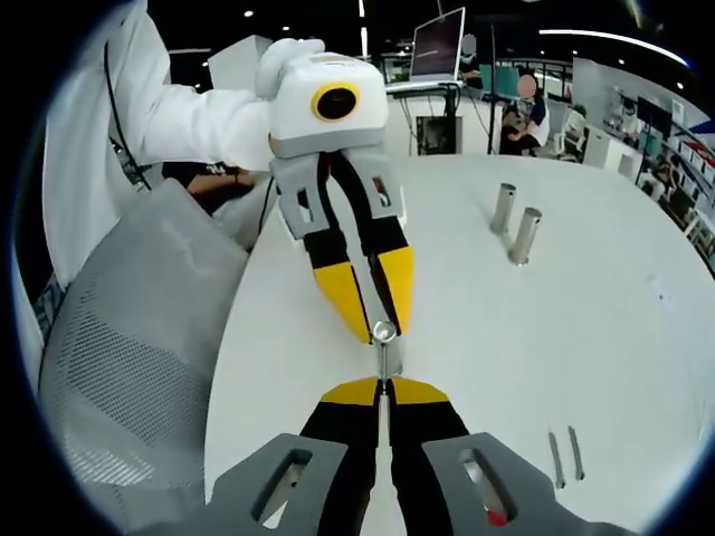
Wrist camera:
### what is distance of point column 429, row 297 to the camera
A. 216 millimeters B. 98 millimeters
A

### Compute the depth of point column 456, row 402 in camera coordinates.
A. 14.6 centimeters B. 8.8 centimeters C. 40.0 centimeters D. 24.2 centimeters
A

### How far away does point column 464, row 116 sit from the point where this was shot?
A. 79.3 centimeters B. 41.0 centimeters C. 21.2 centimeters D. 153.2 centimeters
D

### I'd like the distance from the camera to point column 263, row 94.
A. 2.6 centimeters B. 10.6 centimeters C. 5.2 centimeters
B

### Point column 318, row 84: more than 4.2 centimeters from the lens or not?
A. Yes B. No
A

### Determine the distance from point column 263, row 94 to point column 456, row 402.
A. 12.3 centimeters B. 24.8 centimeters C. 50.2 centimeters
B

